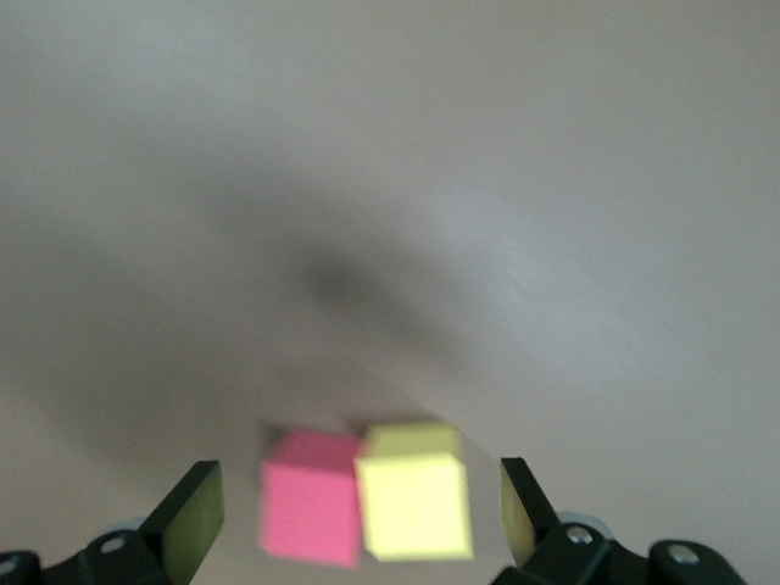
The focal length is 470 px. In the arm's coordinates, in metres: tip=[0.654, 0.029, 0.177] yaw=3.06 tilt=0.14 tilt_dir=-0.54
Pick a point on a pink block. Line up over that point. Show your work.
Pink block: pixel (310, 511)
Where the gripper would land: (408, 362)
Error right in the image ≈ -0.058 m
Error up in the image ≈ -0.085 m
Image right, in the arm's axes = (cos(yaw), sin(yaw)) = (cos(3.06), sin(3.06)) = (-0.997, 0.082)
Image up, in the arm's axes = (-sin(yaw), cos(yaw)) = (-0.082, -0.997)
Move = error right × image right + error up × image up = -0.058 × (-0.997, 0.082) + (-0.085) × (-0.082, -0.997) = (0.065, 0.080) m
Goal = tip + move = (0.654, 0.029) + (0.065, 0.080) = (0.719, 0.109) m
Distance to move = √(0.065² + 0.080²) = 0.103 m
Lined up before moving (within 0.02 m)? 0.103 ≥ 0.02, so no
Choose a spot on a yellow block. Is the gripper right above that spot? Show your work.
Yellow block: pixel (412, 484)
Where the gripper would land: (408, 362)
Error right in the image ≈ 0.007 m
Error up in the image ≈ -0.065 m
Image right, in the arm's axes = (cos(yaw), sin(yaw)) = (cos(3.06), sin(3.06)) = (-0.997, 0.082)
Image up, in the arm's axes = (-sin(yaw), cos(yaw)) = (-0.082, -0.997)
Move = error right × image right + error up × image up = 0.007 × (-0.997, 0.082) + (-0.065) × (-0.082, -0.997) = (-0.002, 0.065) m
Goal = tip + move = (0.654, 0.029) + (-0.002, 0.065) = (0.652, 0.094) m
Distance to move = √((-0.002)² + 0.065²) = 0.065 m
Lined up (within 0.02 m)? 0.065 ≥ 0.02, so no
